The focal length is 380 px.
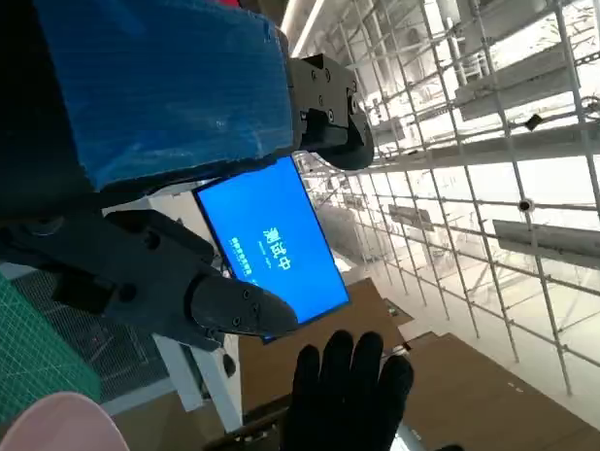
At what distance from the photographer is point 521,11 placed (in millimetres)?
2486

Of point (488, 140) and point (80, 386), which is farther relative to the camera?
point (488, 140)

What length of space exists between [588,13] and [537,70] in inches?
16.27

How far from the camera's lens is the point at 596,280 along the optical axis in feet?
8.881

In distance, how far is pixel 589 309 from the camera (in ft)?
9.255

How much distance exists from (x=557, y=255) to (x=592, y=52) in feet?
4.767

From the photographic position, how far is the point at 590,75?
7.181 ft

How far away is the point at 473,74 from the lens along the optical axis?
3049mm

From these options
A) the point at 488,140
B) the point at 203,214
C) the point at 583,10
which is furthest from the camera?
the point at 488,140

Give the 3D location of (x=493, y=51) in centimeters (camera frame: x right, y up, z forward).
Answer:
(143.7, 129.3, 279.7)

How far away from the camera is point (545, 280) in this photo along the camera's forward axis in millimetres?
3098

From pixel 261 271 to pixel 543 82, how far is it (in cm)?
233.6

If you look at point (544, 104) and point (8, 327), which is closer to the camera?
point (8, 327)

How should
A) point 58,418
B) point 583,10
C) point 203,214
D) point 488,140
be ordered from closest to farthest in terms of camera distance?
point 58,418
point 203,214
point 583,10
point 488,140

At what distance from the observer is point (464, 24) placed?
2951 mm

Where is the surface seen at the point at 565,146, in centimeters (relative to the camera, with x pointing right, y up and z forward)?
(172.6, 51.5, 244.9)

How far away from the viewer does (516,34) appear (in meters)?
2.574

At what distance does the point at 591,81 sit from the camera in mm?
2191

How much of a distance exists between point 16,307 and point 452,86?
3.578m

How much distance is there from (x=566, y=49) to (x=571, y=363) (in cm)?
231.8

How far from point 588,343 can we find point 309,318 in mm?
2672

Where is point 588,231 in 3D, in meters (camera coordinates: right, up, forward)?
(1.977, -0.043, 2.576)

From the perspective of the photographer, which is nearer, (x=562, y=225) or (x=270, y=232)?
(x=270, y=232)
